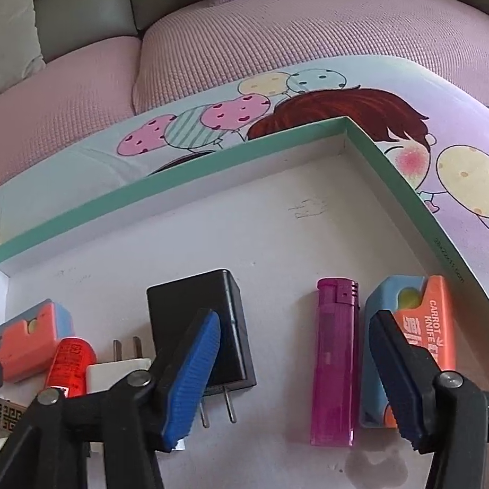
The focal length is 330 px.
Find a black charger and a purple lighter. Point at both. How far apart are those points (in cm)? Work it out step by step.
Black charger: pixel (183, 299), depth ≈ 13.6 cm
Purple lighter: pixel (332, 359), depth ≈ 13.5 cm
Offset across the image ≈ 7.1 cm
Depth offset = 13.6 - 13.5 = 0.1 cm
Total distance = √(offset across the image² + depth offset²) = √(7.1² + 0.1²) = 7.1 cm
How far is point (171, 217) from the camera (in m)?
0.20
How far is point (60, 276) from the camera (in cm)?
18.3
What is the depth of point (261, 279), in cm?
17.3
